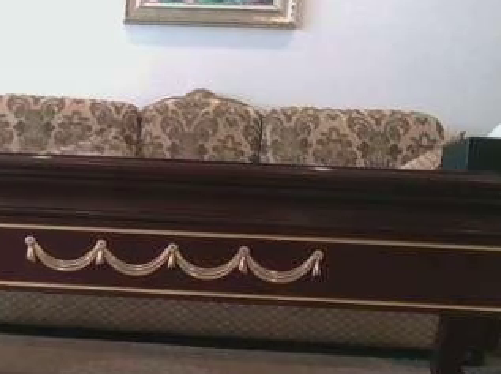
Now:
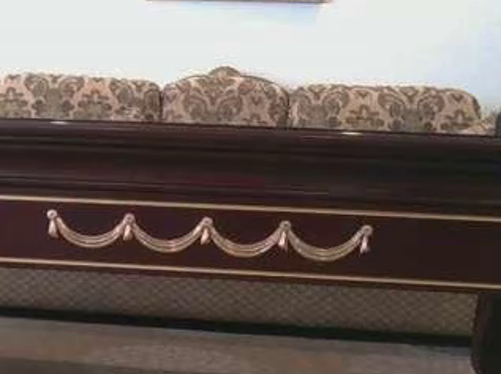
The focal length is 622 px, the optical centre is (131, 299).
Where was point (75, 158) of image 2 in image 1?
[50, 189]
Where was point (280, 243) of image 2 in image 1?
[240, 267]
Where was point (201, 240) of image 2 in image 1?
[167, 264]
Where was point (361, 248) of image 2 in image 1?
[313, 272]
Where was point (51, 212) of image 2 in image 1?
[29, 238]
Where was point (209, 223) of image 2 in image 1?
[174, 248]
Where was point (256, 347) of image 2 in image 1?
[230, 361]
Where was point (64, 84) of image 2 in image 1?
[45, 105]
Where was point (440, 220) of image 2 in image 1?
[383, 246]
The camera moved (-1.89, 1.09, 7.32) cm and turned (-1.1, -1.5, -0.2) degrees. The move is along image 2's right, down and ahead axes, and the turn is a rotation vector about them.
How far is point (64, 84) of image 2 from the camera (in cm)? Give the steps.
Match in image 1: (45, 105)
Lens distortion: small
With the camera's turn undone = (45, 105) rotated by (1.1, 1.5, 0.2) degrees = (62, 92)
Parallax in y = 92 - 84 = 8 px, too small to triangulate
Depth: about 261.8 cm
